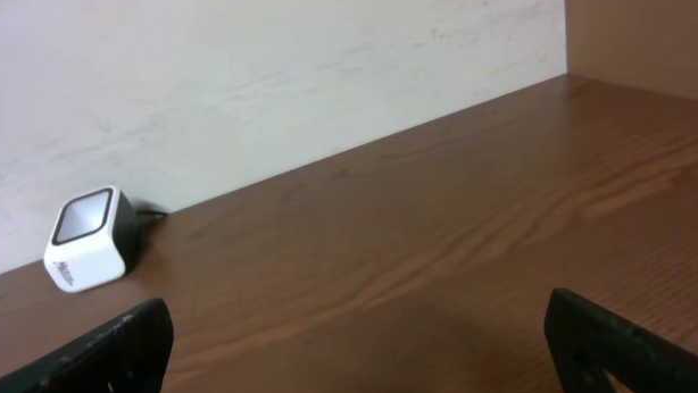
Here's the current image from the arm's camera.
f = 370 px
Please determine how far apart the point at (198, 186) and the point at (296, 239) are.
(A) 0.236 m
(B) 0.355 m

(A)

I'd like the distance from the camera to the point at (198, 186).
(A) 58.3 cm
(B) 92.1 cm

(A)

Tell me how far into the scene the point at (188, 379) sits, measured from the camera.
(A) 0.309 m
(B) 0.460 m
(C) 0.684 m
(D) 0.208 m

(A)

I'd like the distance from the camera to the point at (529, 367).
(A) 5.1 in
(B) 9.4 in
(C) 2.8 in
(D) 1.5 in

(B)

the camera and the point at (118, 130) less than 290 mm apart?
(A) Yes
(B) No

(B)

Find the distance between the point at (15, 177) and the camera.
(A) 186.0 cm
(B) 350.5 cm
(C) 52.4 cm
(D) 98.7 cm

(C)

